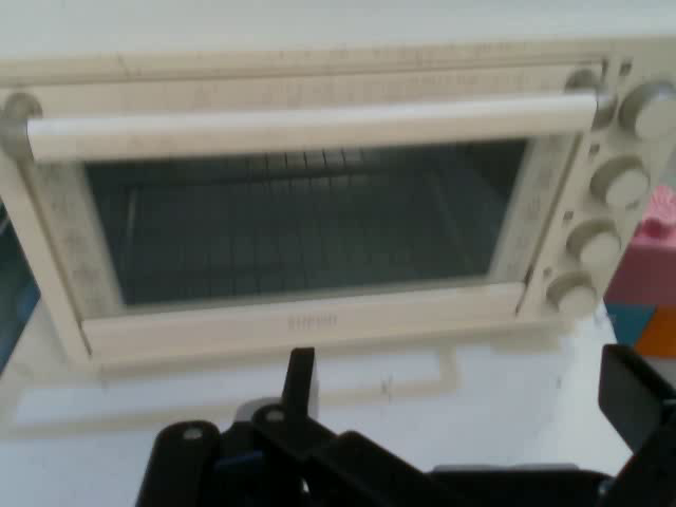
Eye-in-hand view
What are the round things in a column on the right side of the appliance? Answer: They're the oven's control knobs.
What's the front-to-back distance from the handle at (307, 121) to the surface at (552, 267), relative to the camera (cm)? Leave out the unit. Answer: 19.0
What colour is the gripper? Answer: Black
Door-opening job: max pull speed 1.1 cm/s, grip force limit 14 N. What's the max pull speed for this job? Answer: 1.1 cm/s
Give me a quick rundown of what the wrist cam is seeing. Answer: A countertop oven with its door shut sits on a white surface, with a long bar across the top of the door and four round knobs down the right side. Black gripper parts fill the bottom of the frame, and some colourful items are partly visible at the right edge. The image is a bit blurry.
